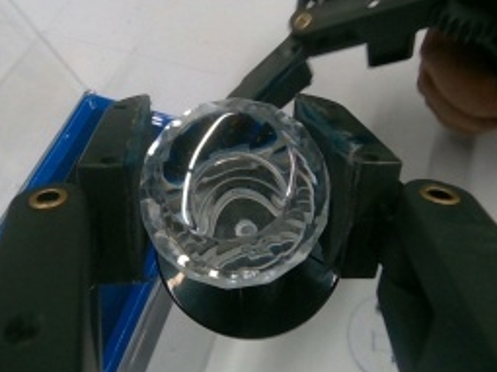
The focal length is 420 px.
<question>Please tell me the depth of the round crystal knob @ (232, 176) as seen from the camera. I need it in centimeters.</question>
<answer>9.2</answer>
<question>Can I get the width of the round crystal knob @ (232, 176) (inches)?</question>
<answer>1.5</answer>
